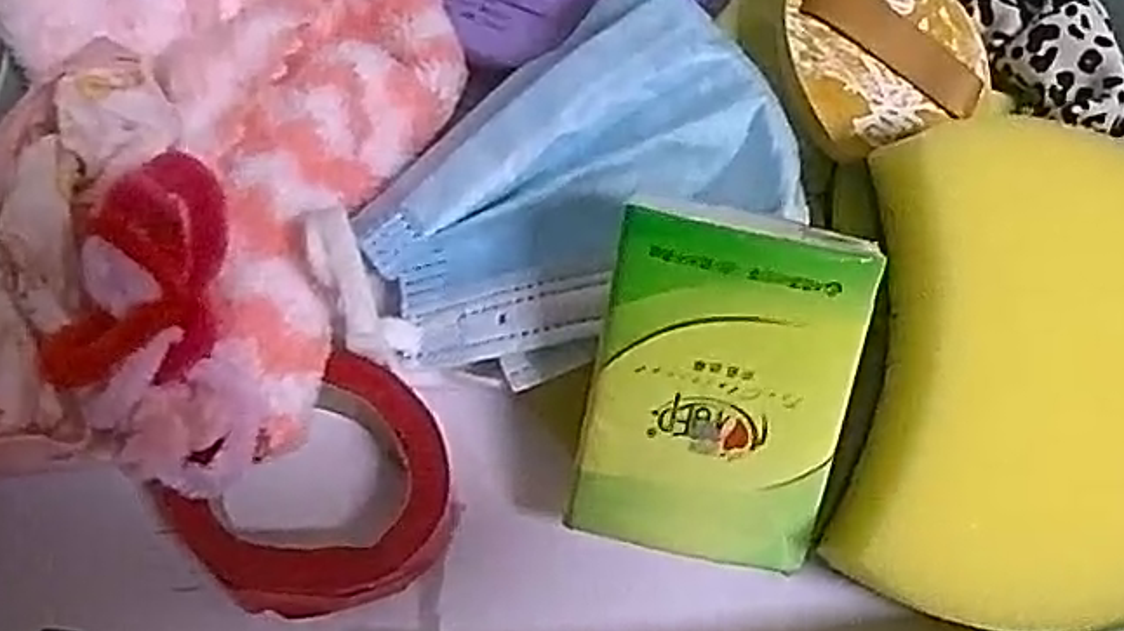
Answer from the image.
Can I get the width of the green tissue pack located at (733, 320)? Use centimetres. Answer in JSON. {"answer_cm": 4.6}
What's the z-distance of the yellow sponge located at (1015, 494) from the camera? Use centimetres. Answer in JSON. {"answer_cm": 18.4}
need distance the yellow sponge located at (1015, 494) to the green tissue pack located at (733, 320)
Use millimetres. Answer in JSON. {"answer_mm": 63}
